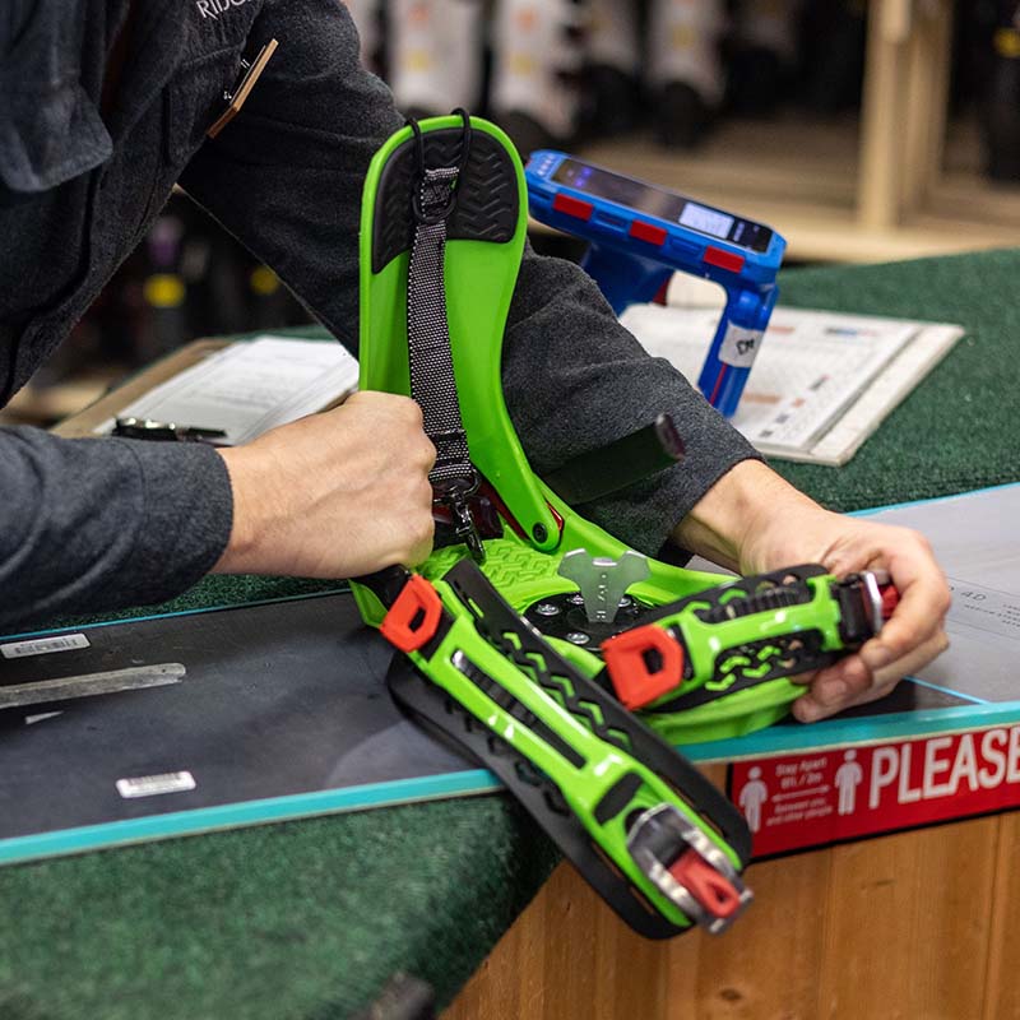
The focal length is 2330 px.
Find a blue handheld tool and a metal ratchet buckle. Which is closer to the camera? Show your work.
Blue handheld tool: at (666, 249), depth ≈ 161.9 cm
Metal ratchet buckle: at (687, 868), depth ≈ 108.4 cm
Comparison: 108.4 < 161.9
Closer: metal ratchet buckle
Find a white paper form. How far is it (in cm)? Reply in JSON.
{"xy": [807, 371], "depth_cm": 178.1}
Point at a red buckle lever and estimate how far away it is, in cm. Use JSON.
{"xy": [639, 667], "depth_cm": 113.5}
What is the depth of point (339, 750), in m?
1.173
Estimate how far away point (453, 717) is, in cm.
117.2
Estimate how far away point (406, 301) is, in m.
1.294
